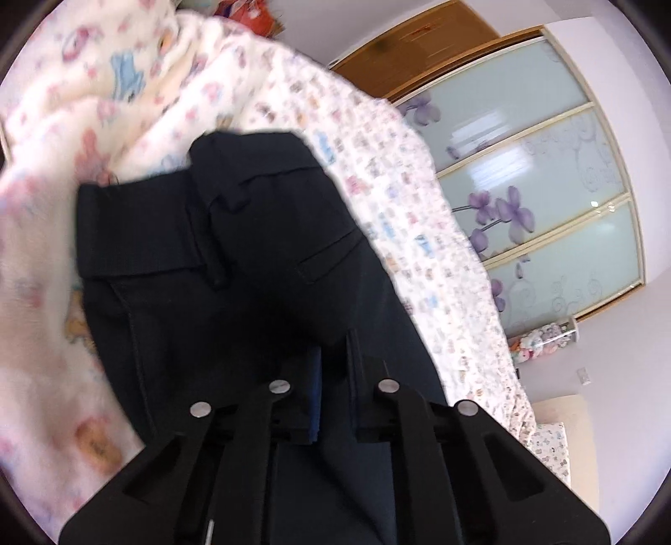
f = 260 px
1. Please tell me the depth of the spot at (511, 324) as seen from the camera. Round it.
196 centimeters
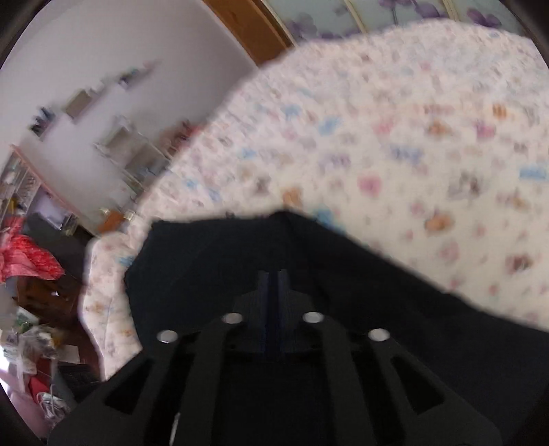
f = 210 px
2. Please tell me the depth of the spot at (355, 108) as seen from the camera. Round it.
30 centimeters
